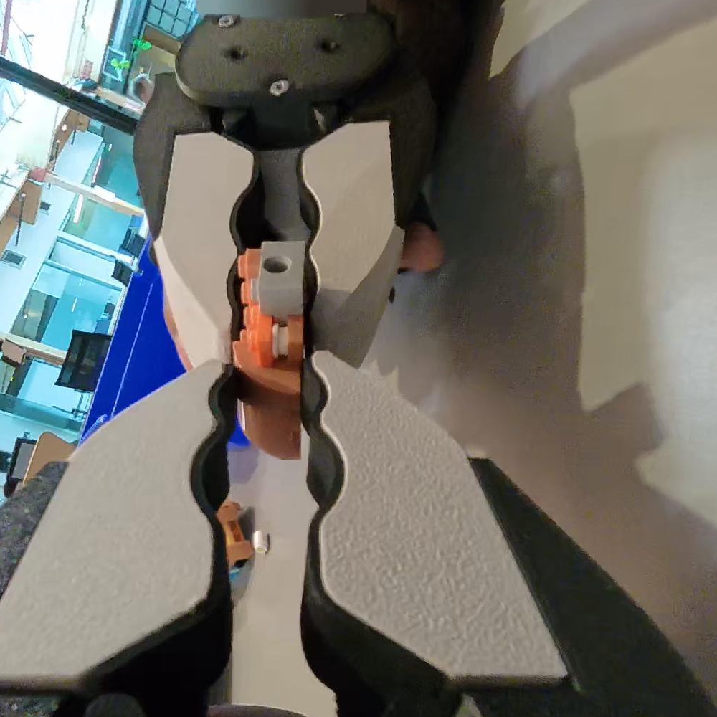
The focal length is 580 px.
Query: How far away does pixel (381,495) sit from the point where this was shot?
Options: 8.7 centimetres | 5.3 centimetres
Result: 8.7 centimetres
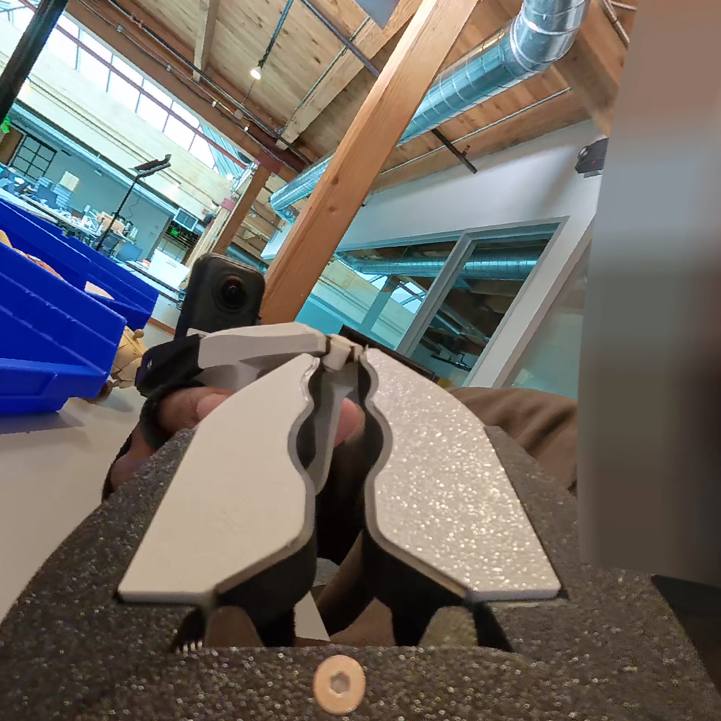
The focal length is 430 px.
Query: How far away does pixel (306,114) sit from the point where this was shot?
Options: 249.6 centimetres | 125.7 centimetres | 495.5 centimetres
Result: 495.5 centimetres
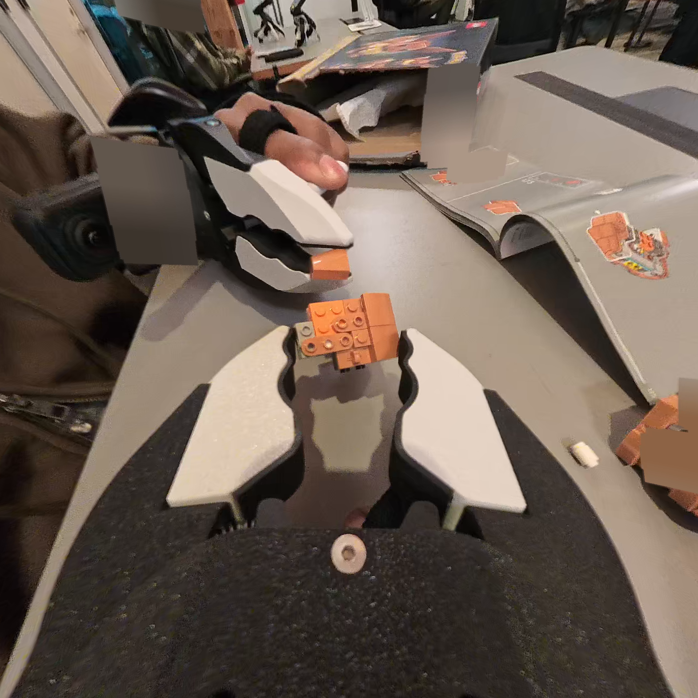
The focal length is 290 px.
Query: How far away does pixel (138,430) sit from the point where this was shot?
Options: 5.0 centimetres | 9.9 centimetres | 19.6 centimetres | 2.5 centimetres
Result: 19.6 centimetres
